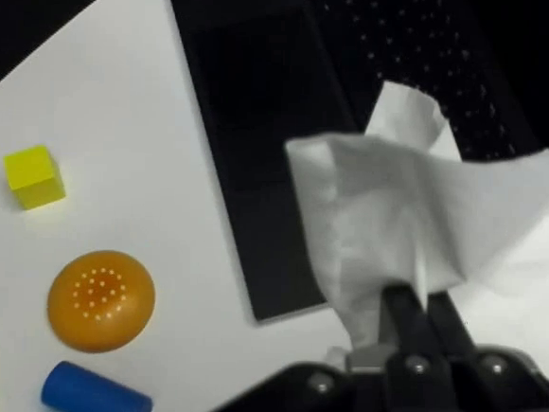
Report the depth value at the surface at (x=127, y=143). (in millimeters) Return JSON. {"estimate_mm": 535}
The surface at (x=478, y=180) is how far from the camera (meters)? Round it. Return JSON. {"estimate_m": 0.16}
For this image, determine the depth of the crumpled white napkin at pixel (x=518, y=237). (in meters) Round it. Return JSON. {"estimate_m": 0.16}
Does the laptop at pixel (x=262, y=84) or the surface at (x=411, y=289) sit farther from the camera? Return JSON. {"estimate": "laptop at pixel (x=262, y=84)"}
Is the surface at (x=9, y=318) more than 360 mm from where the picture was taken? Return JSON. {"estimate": true}
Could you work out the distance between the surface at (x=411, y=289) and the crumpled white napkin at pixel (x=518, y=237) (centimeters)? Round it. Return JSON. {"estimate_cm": 3}
